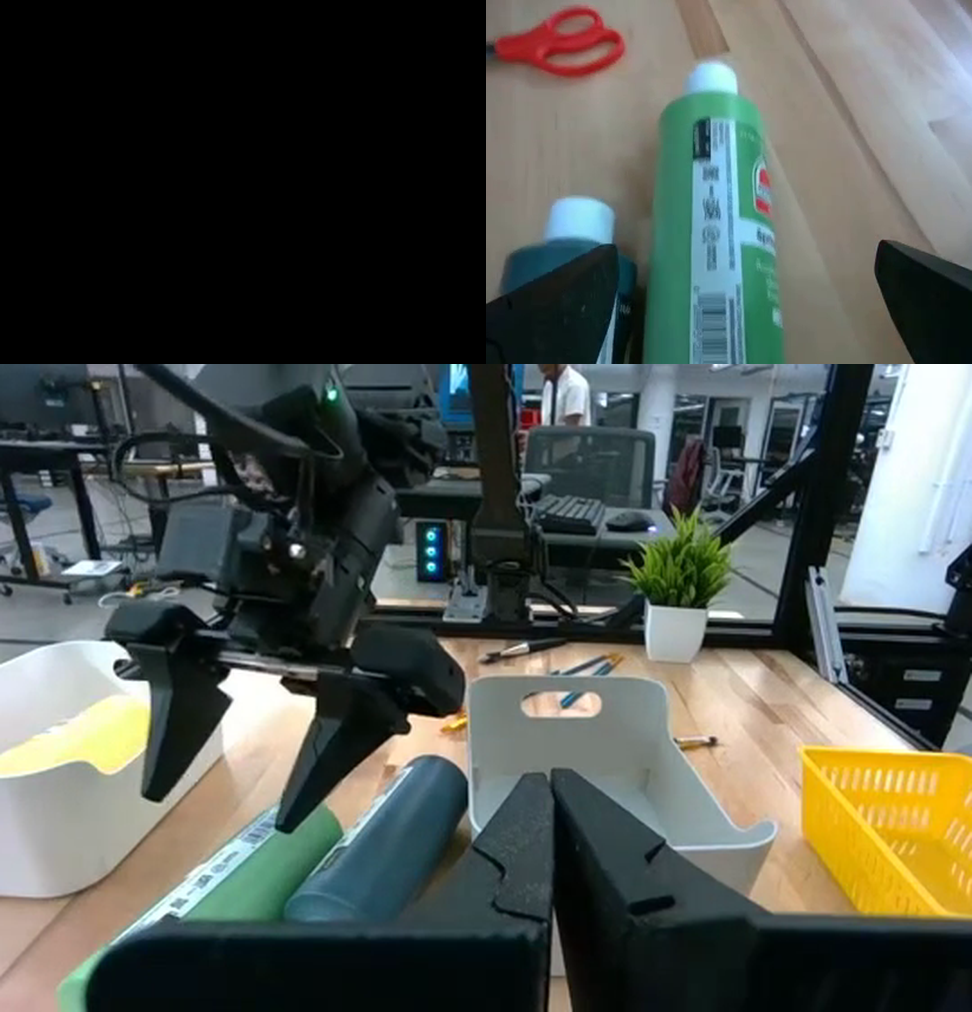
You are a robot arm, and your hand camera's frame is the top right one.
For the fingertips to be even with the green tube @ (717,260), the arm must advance 2.2 cm.
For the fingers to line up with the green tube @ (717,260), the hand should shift 1.2 cm left.
